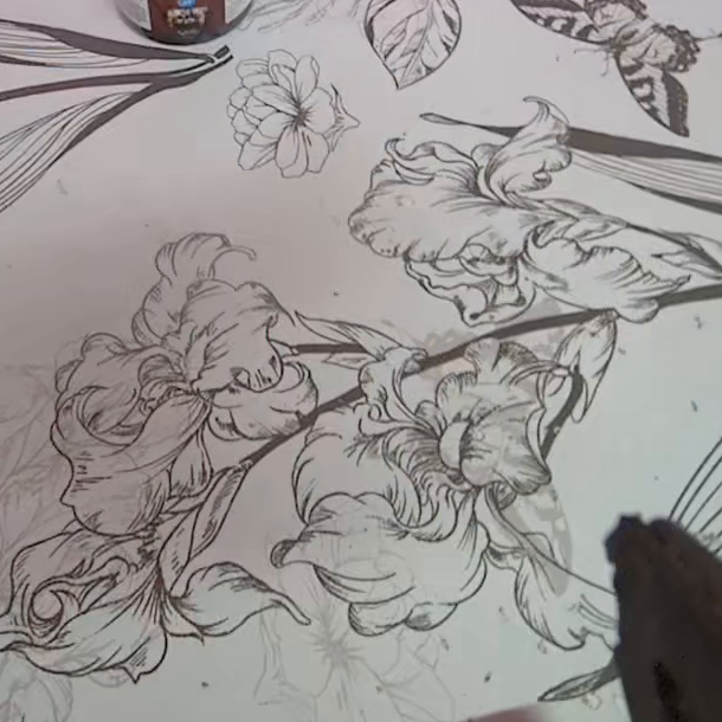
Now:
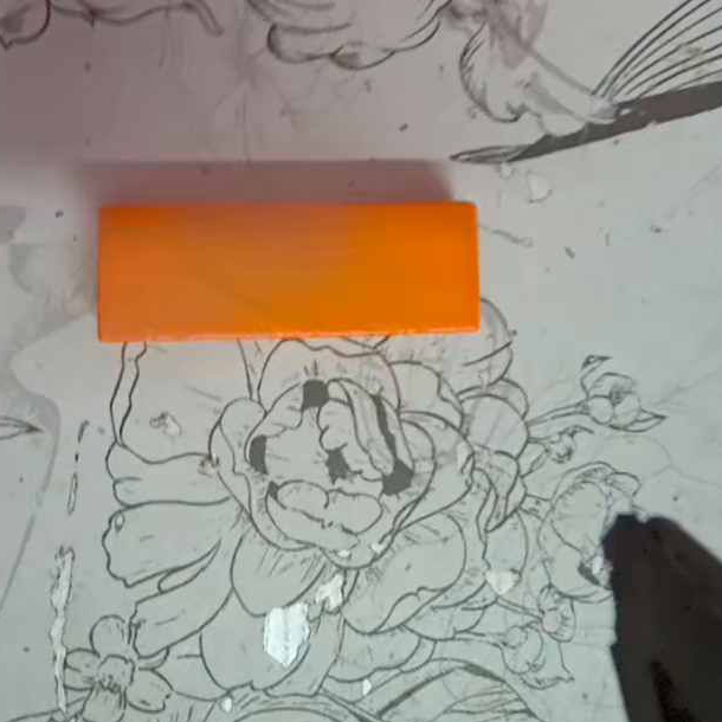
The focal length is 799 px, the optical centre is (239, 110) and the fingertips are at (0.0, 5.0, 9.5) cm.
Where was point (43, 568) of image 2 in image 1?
out of view
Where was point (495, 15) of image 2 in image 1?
[529, 548]
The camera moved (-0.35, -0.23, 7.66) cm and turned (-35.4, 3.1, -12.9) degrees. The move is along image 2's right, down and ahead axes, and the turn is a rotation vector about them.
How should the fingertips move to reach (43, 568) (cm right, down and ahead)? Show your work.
Match in image 1: out of view, so can't triangulate
Depth ≈ 18.9 cm
Right of the camera ≈ -4.6 cm
Down from the camera ≈ 10.2 cm
Offset = (right, down, depth) - fingertips = (-4.6, 10.2, 18.9) - (0.0, 5.0, 9.5) = (-4.6, 5.2, 9.4) cm
Between the fingers? no
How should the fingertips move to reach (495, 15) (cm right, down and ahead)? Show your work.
Match in image 1: (529, 548)
Lens distortion: small, but non-square pixels can throw off triangulation
Depth ≈ 20.9 cm
Right of the camera ≈ 6.7 cm
Down from the camera ≈ -2.3 cm
Offset = (right, down, depth) - fingertips = (6.7, -2.3, 20.9) - (0.0, 5.0, 9.5) = (6.7, -7.3, 11.4) cm
Between the fingers? no
